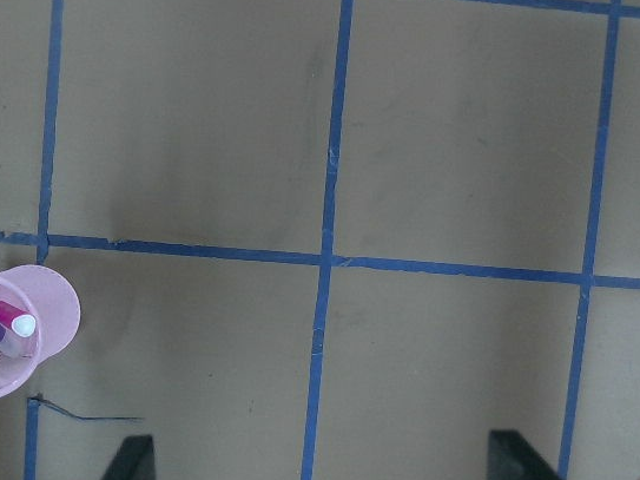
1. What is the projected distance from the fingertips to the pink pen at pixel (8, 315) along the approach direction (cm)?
Around 22.7 centimeters to go.
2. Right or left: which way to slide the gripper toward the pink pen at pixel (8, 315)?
Looks like left.
